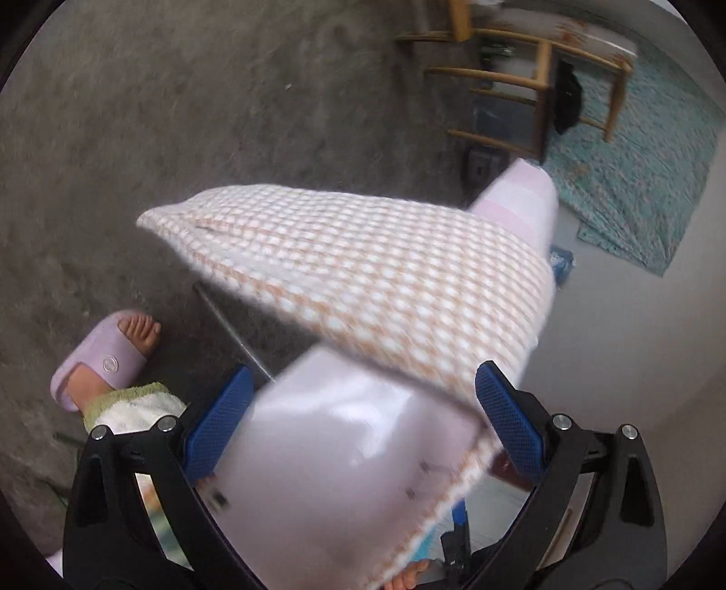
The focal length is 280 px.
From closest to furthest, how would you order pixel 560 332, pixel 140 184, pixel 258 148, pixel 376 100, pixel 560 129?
pixel 140 184 → pixel 258 148 → pixel 376 100 → pixel 560 129 → pixel 560 332

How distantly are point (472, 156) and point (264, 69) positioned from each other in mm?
1045

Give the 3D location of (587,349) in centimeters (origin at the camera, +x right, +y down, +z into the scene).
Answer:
(172.0, 44.4, 160.3)

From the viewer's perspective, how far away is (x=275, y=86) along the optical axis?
0.37 m

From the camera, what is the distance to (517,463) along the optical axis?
6.6 centimetres

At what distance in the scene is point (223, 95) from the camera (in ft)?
1.01

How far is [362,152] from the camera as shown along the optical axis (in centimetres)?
61.4

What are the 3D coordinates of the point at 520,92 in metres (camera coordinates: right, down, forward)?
(0.676, -0.860, 0.831)

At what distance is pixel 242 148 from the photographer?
386mm

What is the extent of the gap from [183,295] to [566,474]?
0.52 meters

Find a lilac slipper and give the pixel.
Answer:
[102,354]

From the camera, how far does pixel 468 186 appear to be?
3.996ft

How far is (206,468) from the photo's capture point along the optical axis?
62 mm

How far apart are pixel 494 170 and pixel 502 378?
1.26 meters

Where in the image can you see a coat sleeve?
(363,282)

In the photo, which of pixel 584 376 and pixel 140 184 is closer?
pixel 140 184

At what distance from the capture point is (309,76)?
15.86 inches

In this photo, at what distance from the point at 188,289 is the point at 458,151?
1.09 metres

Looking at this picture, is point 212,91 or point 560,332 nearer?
point 212,91
